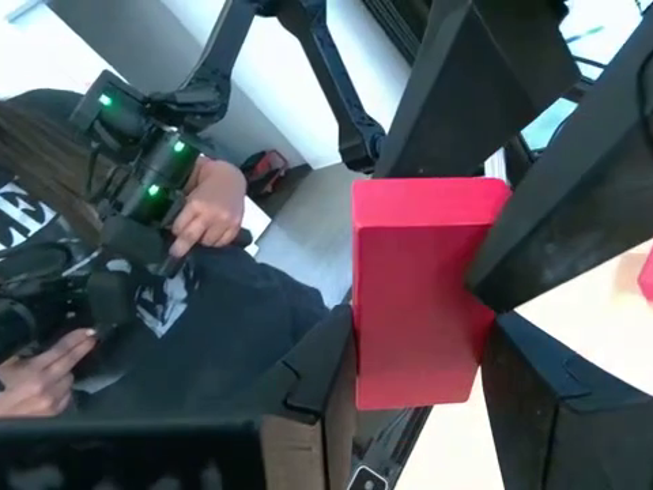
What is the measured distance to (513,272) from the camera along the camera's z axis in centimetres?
7.4

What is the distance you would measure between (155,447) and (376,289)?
0.170 ft

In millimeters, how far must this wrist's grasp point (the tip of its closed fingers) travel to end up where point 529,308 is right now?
412

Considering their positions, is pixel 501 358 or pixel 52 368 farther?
pixel 52 368

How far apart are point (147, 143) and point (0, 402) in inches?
11.03

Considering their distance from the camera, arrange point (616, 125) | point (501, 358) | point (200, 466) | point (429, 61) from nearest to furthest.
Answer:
1. point (200, 466)
2. point (616, 125)
3. point (501, 358)
4. point (429, 61)

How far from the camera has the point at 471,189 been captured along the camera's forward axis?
0.078 meters

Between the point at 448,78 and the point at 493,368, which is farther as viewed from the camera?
the point at 448,78

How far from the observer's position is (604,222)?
0.069 meters

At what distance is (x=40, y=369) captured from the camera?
46.1 cm

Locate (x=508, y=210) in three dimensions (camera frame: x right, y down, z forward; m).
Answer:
(0.031, -0.006, 0.072)

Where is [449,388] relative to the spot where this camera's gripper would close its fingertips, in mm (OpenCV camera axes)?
(8, 15, -5)

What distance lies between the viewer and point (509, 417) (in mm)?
76

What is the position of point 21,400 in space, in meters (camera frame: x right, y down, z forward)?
(-0.291, 0.150, 0.451)

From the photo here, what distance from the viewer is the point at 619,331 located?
377 millimetres

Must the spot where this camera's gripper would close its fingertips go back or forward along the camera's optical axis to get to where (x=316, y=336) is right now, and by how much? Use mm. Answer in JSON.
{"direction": "back", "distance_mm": 21}

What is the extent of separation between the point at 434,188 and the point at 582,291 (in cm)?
43.3

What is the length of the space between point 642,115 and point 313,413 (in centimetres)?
6.3

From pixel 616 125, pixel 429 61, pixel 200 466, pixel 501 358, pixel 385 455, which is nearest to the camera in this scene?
pixel 200 466

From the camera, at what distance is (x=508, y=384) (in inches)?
3.00

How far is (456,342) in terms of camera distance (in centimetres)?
9.1

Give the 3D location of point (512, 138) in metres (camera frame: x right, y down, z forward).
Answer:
(0.054, -0.031, 0.123)

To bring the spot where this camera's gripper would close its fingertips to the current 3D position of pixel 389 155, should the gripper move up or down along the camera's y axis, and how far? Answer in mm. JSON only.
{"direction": "up", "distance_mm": 41}

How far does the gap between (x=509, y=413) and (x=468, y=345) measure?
0.058ft

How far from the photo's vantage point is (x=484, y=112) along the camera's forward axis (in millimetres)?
116

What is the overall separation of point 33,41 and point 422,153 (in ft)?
8.795
